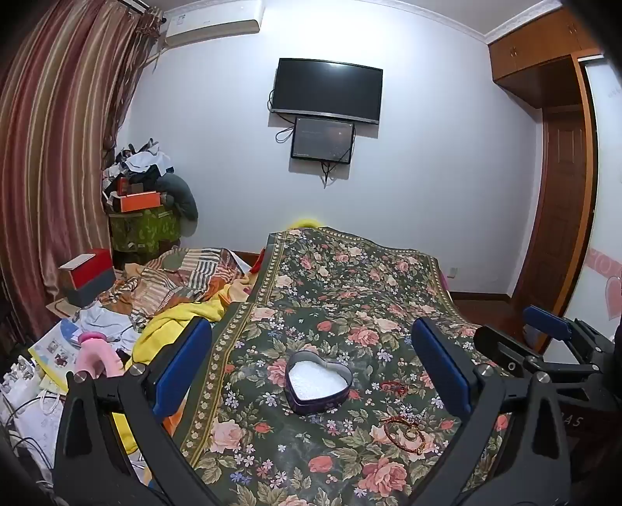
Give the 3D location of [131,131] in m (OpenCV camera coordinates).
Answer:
(-1.570, -1.034, 1.437)

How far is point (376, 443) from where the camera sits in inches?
8.87

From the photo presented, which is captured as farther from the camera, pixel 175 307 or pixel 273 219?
pixel 273 219

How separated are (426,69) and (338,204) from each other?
1.326 meters

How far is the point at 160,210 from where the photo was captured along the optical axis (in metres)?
1.368

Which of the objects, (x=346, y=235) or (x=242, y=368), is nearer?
(x=242, y=368)

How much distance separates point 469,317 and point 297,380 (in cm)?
189.2

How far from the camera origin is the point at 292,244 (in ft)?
2.824

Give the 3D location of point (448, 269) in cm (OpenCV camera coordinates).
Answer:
(114.8, 15.7, 178.2)

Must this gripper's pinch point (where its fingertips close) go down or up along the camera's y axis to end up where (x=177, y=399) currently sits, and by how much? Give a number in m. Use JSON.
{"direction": "down", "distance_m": 0.025}

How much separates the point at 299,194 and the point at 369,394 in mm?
1463

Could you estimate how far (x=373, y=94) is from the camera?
52.47 inches

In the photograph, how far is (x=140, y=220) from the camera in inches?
48.39

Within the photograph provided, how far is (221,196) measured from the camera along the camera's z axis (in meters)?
1.640

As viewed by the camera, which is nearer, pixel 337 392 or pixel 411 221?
pixel 337 392

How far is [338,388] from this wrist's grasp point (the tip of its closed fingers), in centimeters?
23.8

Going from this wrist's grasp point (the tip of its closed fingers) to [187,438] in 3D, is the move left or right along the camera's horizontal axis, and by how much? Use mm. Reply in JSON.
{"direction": "left", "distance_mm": 175}

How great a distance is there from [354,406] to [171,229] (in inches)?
66.73

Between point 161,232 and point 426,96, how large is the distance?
213.9 centimetres

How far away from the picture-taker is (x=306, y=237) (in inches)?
36.22

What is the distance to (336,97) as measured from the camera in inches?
53.14

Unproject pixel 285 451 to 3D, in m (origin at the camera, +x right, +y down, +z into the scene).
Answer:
(-0.031, 0.236, 0.207)

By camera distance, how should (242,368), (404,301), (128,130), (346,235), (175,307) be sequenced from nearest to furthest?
(242,368) → (175,307) → (404,301) → (346,235) → (128,130)

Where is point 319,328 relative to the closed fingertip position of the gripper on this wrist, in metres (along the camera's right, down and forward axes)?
(0.014, 0.112, 0.309)

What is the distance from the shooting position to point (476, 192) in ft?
5.122

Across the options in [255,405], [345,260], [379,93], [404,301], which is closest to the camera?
[255,405]

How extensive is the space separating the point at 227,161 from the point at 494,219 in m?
2.213
